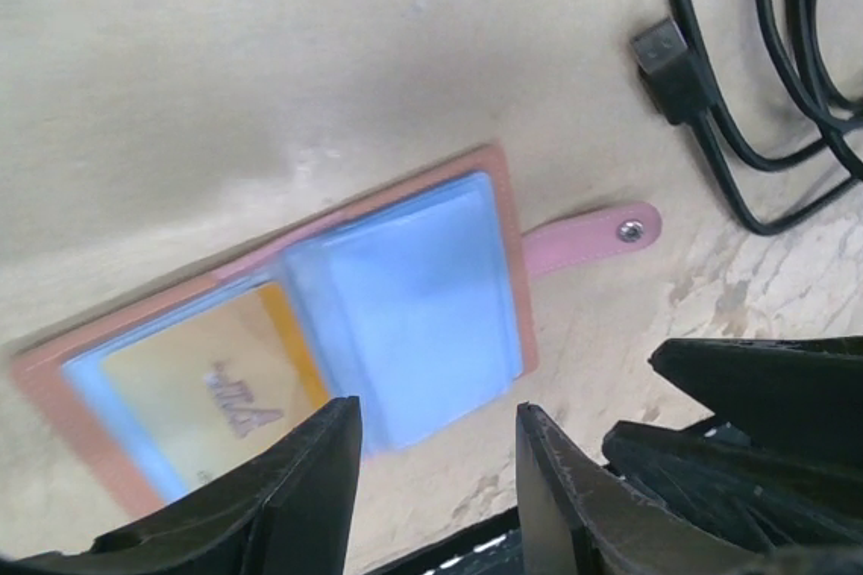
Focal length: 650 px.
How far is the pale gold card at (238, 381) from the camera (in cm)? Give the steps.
Actual size ≈ 5.5 cm
Edges: (141, 426), (308, 350)
Apparent size = √((308 − 141)² + (426 − 350)²) = 183 px
Depth = focal length × actual size ÷ apparent size = 650 × 5.5 ÷ 183 = 19.5 cm
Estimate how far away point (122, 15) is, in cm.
15.0
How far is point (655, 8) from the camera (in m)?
0.227
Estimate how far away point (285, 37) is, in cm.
17.0
